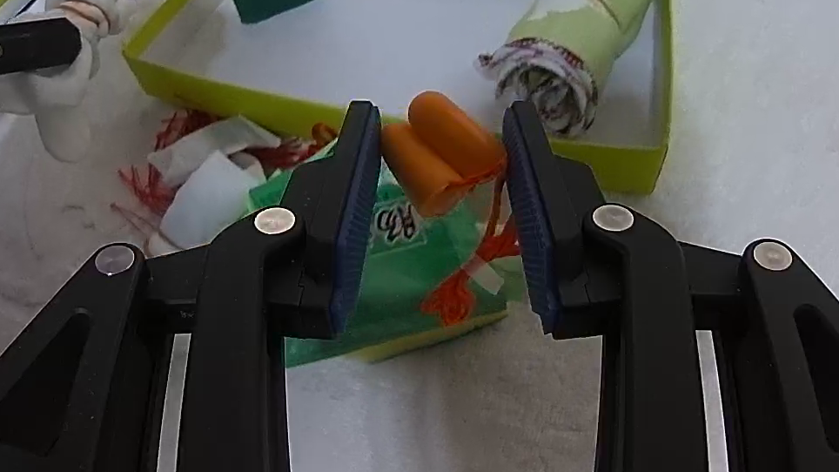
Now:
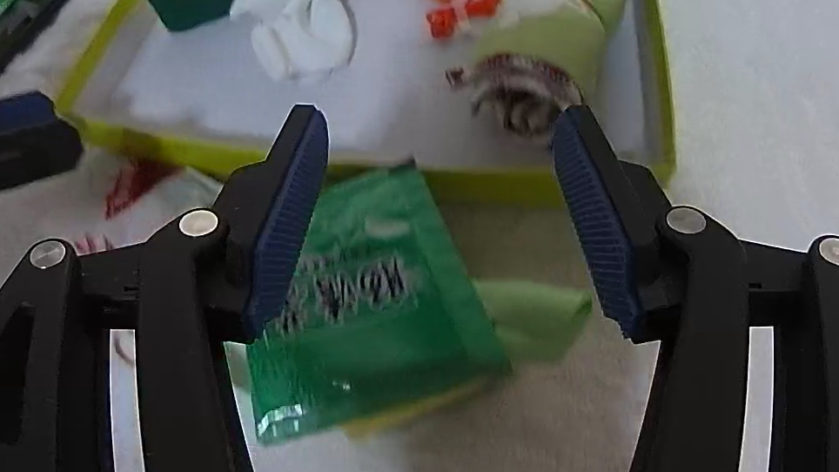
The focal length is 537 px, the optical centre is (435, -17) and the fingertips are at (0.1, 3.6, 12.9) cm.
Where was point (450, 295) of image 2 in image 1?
[456, 235]
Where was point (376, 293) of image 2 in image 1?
[391, 231]
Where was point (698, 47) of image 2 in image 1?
[707, 60]
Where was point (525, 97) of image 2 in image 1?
[545, 82]
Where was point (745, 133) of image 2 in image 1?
[740, 139]
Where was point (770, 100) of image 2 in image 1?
[768, 114]
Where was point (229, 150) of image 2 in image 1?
[276, 101]
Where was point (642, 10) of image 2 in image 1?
[659, 23]
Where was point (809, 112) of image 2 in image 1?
[806, 128]
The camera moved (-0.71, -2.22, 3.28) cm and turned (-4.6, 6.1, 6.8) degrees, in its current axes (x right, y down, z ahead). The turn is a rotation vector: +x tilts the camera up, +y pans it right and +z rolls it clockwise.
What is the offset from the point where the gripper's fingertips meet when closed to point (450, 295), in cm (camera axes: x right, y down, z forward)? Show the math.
Match in image 1: (456, 235)
Lens distortion: too large to triangulate
Depth by eye: about 12.4 cm
Right of the camera: about 0.4 cm
Down from the camera: about 8.2 cm
Offset = (right, down, depth) - fingertips = (0.4, 8.2, 12.4) - (0.1, 3.6, 12.9) = (0.3, 4.6, -0.5) cm
Between the fingers? no
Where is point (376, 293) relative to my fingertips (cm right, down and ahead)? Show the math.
Match in image 1: (391, 231)
Lens distortion: too large to triangulate
Depth by eye: about 12.5 cm
Right of the camera: about -1.6 cm
Down from the camera: about 8.2 cm
Offset = (right, down, depth) - fingertips = (-1.6, 8.2, 12.5) - (0.1, 3.6, 12.9) = (-1.7, 4.6, -0.4) cm
Between the fingers? no
